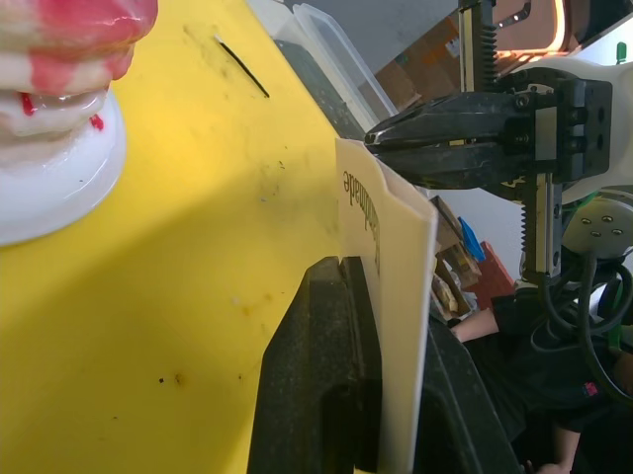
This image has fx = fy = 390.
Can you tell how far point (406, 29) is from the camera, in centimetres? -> approx. 84.8 centimetres
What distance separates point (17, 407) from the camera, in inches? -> approx. 3.5 inches
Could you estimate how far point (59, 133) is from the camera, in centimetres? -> approx. 11.5 centimetres
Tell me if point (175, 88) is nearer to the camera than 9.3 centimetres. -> no
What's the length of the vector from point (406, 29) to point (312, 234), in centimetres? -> approx. 78.7 centimetres
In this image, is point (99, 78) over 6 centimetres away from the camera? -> yes
